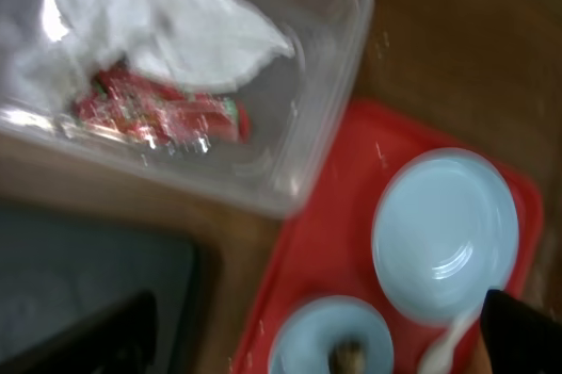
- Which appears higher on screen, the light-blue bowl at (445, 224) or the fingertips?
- The light-blue bowl at (445, 224).
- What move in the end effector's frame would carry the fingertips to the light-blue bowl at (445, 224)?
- Right: 14.0 cm, down: 14.1 cm, forward: 26.0 cm.
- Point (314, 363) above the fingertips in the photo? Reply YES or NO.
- NO.
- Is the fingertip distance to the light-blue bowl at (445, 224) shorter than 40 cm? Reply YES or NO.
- YES.
